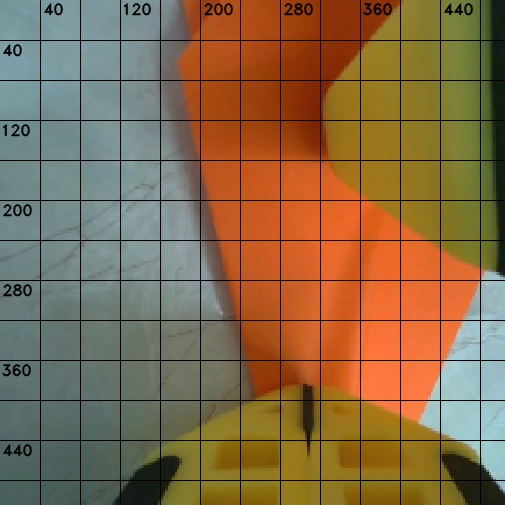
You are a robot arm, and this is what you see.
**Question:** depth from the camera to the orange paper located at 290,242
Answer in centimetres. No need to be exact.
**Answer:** 8 centimetres

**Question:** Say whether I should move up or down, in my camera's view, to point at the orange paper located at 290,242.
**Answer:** up

